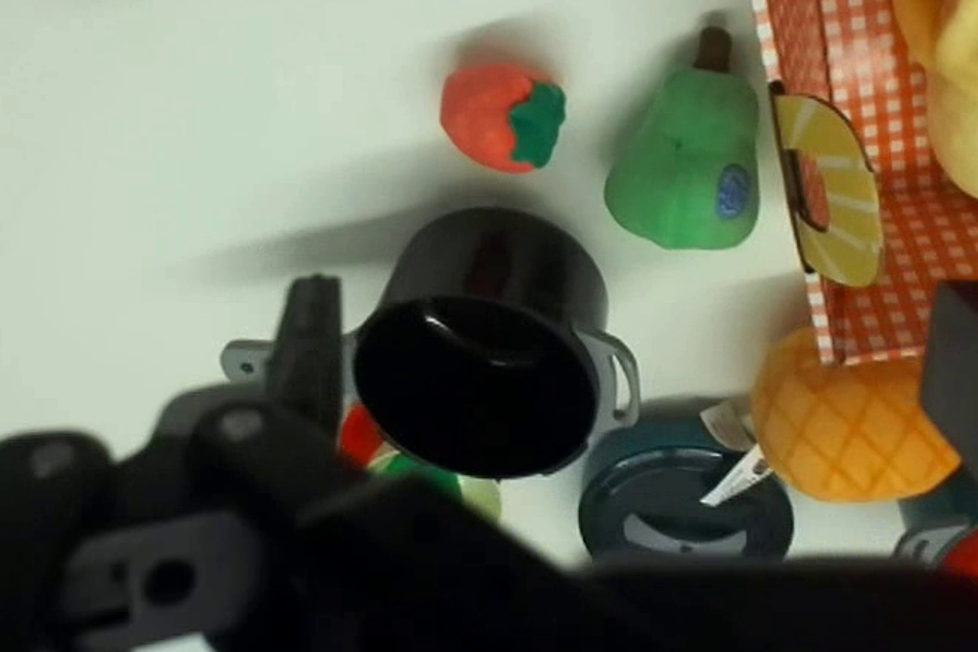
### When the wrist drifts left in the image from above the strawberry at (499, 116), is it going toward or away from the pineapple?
away from

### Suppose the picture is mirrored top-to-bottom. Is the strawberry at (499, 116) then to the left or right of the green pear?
left

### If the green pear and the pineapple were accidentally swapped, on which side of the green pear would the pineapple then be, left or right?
left

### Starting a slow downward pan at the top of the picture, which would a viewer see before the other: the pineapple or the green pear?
the green pear

